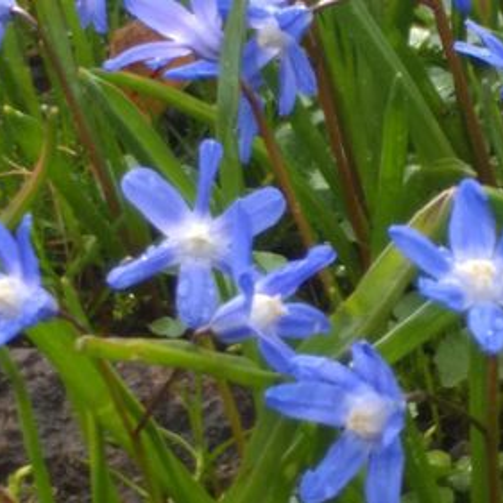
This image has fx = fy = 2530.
the flower petal at 147,54 camera distance = 502 mm
the flower petal at 147,54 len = 17 mm
